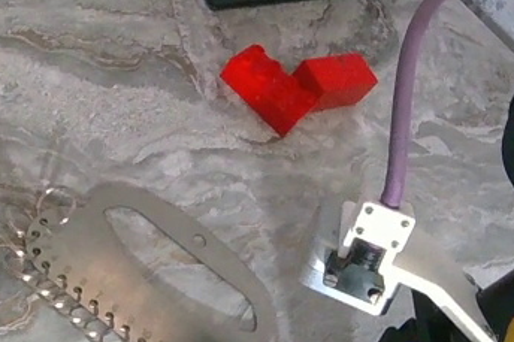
(1) Moving sideways at a steady speed, the small red block at column 341, row 79 would exit the picture slowest by heading which way, left or right?
Solution: Left.
(2) If arms enter from the left and right edges of the photo and the nearer arm always does the grasp, should the left arm take the small red block at column 341, row 79?
Solution: No.
